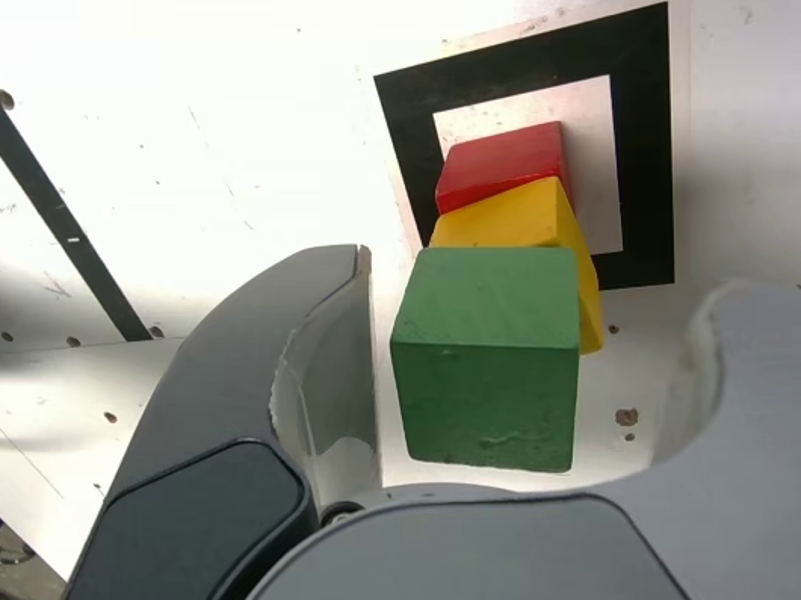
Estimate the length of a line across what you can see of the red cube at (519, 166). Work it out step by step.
Physical size ≈ 4.1 cm
Opposite edges: (443, 171), (566, 163)
Size in the image = √((566 - 443)² + (171 - 163)²) = 123 px
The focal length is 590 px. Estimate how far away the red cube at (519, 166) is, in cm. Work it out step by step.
Distance = focal length · physical size / size in the image = 590 · 4.1 / 123 = 19.7 cm
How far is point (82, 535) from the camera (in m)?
0.53
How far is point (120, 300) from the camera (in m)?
0.32
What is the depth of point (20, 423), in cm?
43.2
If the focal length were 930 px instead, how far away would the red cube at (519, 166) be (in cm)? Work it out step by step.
Distance = focal length · physical size / size in the image = 930 · 4.1 / 123 = 31.0 cm
